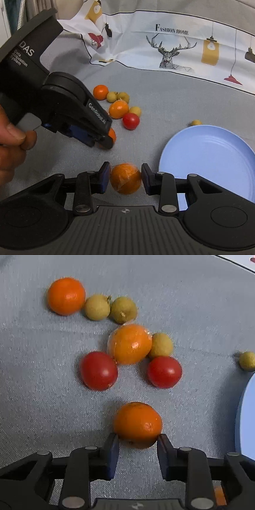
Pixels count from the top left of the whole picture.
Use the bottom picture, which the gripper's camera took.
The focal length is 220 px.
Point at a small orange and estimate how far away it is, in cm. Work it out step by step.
Pixel: (137, 424)
Opposite edges: (126, 441), (149, 405)
Apparent size = √((149 − 126)² + (441 − 405)²) = 43 px
Real size ≈ 3.1 cm
Depth = focal length × real size ÷ apparent size = 220 × 3.1 ÷ 43 = 15.9 cm
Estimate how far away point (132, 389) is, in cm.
20.4
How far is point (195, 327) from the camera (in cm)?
25.8
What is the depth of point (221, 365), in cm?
25.5
